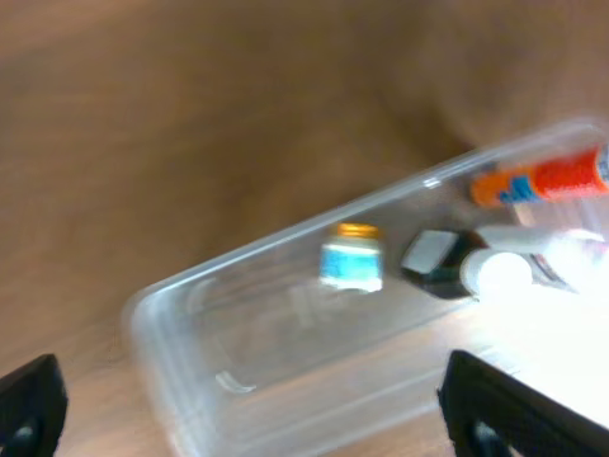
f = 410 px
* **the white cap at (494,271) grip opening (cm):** 2.3
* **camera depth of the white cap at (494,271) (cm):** 22.5
